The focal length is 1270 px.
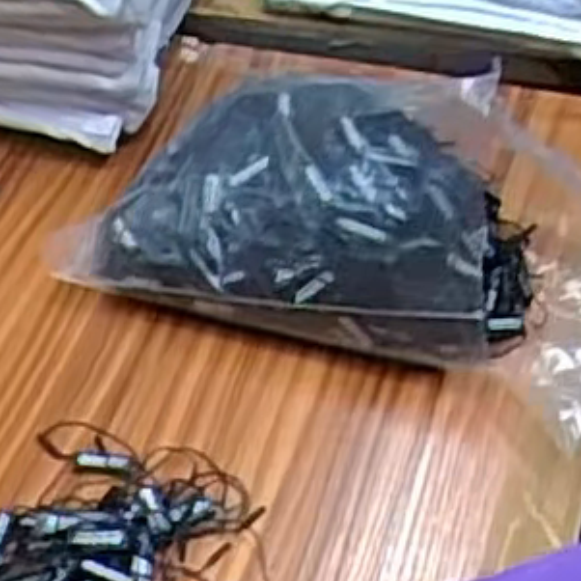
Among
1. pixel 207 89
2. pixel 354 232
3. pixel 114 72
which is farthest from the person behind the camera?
pixel 207 89

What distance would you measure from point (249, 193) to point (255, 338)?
0.073 meters

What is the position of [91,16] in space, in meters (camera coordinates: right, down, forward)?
(-0.104, -0.143, 0.666)

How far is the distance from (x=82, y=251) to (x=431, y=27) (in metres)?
0.267

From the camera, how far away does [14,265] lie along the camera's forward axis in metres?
0.685

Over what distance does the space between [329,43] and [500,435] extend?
31.5cm

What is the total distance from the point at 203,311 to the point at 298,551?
0.143 meters

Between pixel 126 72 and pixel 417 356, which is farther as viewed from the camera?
pixel 126 72

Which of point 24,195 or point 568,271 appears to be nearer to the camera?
point 568,271

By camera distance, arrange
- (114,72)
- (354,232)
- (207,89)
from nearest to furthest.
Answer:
(354,232)
(114,72)
(207,89)

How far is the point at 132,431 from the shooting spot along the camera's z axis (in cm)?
60.4

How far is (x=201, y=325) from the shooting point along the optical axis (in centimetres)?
64.7

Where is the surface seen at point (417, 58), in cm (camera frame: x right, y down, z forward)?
(7.9, -14.4, 79.4)

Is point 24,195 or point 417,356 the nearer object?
point 417,356

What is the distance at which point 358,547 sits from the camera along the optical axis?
0.554m

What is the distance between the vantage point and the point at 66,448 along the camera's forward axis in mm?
601

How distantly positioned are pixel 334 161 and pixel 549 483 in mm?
178

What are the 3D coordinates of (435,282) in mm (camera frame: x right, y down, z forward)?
(68, -4, 602)

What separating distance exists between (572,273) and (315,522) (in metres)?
0.190

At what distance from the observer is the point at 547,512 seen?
22.17 inches

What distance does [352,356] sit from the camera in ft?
2.052

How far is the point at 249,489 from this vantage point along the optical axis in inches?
22.81

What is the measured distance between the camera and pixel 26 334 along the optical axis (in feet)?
2.153
